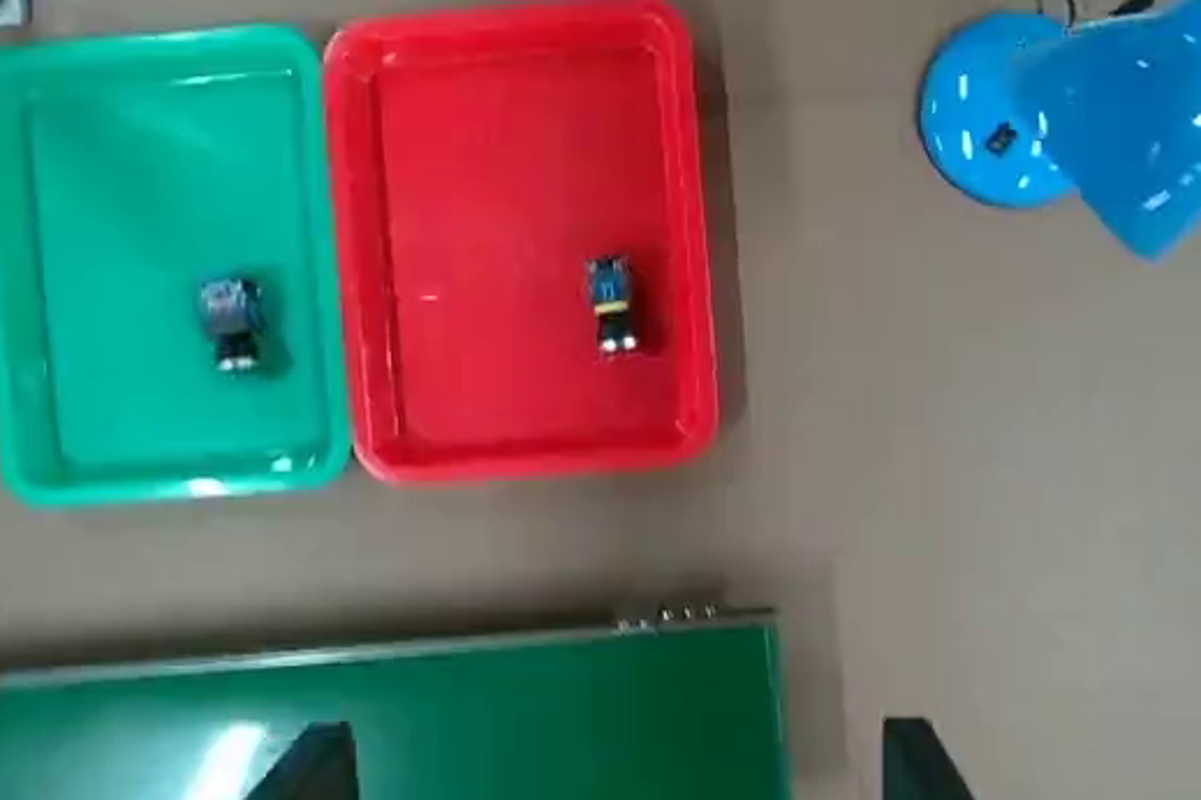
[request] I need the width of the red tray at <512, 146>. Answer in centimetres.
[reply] 26.1 centimetres.
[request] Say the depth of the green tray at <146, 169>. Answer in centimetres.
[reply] 66.5 centimetres.
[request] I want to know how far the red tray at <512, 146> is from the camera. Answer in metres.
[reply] 0.659 metres.
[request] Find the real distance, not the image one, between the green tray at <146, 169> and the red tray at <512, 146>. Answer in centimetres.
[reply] 27.6 centimetres.
